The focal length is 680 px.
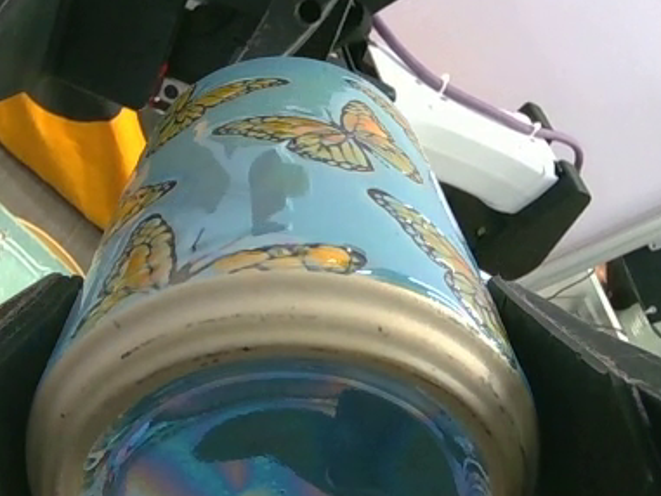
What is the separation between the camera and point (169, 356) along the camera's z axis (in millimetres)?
88

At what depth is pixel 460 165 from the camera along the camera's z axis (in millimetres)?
469

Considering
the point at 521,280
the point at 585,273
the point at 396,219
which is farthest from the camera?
the point at 585,273

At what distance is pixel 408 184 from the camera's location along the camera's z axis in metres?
0.13

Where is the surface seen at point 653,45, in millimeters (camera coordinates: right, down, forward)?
(399, -250, 840)

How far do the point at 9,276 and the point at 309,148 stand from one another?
486 mm

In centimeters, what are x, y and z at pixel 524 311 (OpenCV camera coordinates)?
(3.4, 1.1, 12.0)

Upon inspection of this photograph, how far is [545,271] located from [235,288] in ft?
3.21

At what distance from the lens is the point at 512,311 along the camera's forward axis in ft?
0.41

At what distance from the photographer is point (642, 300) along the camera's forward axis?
106.7 centimetres

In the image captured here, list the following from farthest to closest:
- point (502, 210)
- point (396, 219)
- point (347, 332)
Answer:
1. point (502, 210)
2. point (396, 219)
3. point (347, 332)

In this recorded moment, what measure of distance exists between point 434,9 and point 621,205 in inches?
15.47

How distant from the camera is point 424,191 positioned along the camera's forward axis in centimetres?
13.1

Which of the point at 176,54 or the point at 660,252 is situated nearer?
the point at 176,54

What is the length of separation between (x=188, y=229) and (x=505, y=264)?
0.47m

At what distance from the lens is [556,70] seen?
863 millimetres

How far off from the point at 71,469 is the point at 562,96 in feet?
2.91

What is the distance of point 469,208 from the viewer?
0.53m

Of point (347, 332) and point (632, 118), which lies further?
point (632, 118)

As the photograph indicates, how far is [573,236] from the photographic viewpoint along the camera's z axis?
1.00 metres

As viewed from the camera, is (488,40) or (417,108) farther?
(488,40)

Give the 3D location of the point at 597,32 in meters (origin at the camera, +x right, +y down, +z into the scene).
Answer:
(0.329, -0.266, 0.834)
